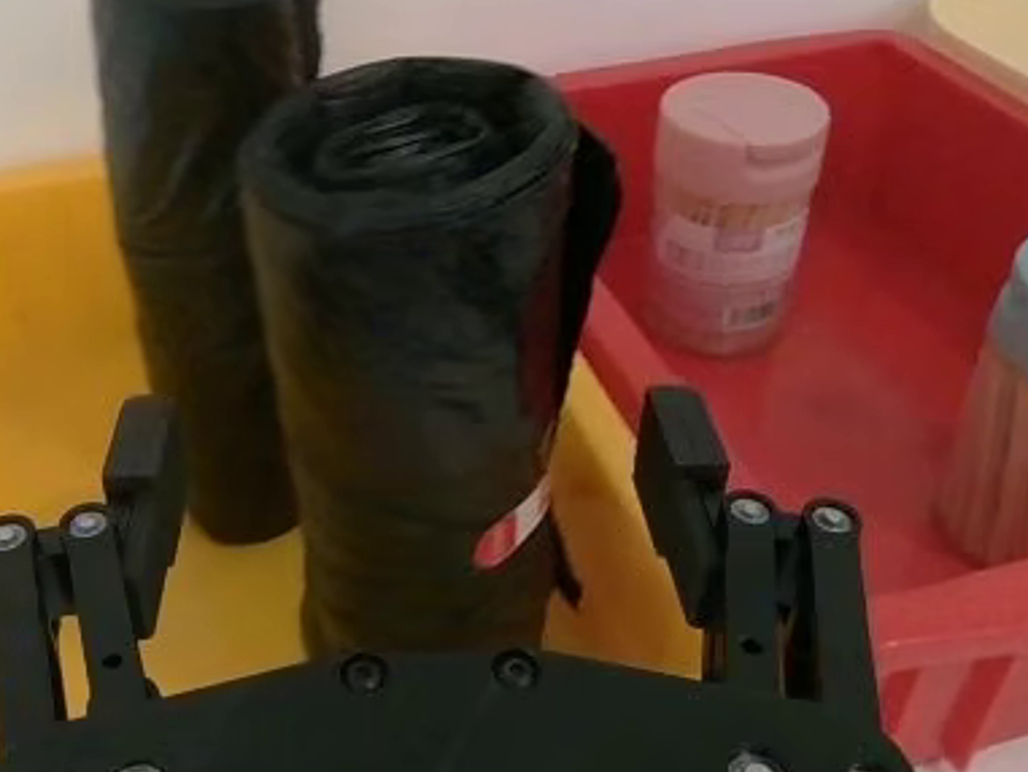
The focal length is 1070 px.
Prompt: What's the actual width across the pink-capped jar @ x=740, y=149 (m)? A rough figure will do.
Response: around 0.05 meters

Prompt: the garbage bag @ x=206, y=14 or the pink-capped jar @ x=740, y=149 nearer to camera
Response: the garbage bag

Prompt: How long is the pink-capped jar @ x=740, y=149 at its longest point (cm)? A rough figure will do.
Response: around 10 centimeters

